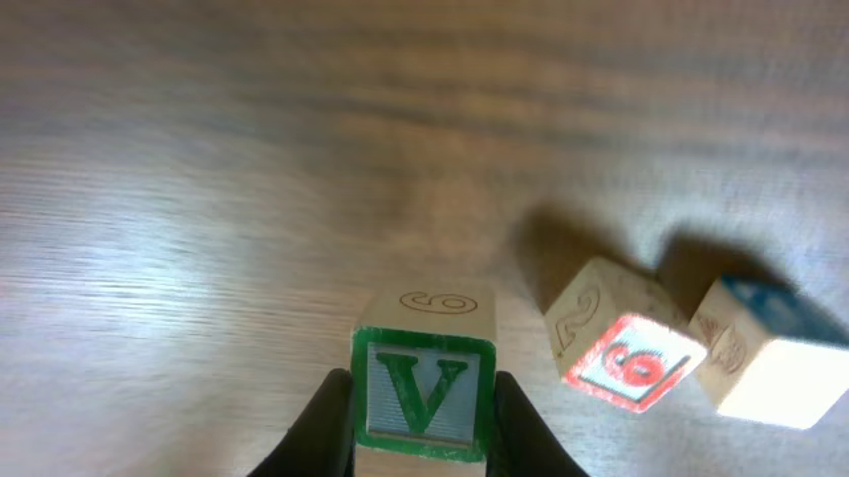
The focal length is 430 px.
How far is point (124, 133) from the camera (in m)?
0.13
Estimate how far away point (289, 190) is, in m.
0.14
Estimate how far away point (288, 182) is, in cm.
13.7
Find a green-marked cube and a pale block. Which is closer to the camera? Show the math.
Green-marked cube: at (422, 355), depth ~ 8.8 cm
Pale block: at (626, 350), depth ~ 12.1 cm
Compare the depths: 8.8 < 12.1
Answer: green-marked cube
